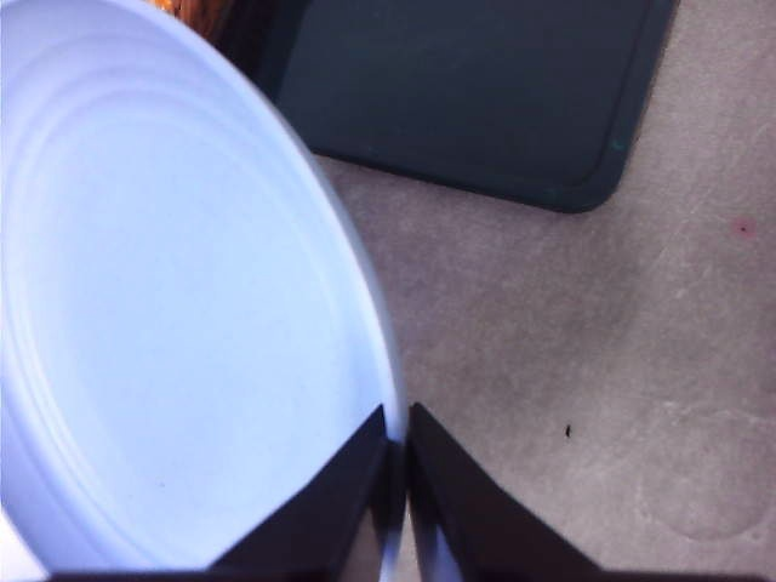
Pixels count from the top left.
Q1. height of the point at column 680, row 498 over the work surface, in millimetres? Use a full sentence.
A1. Measured up from the work surface, the point at column 680, row 498 is at 0 millimeters.

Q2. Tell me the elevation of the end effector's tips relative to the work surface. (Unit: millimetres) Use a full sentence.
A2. To bring its tips level with the work surface, the hand must descend 167 millimeters.

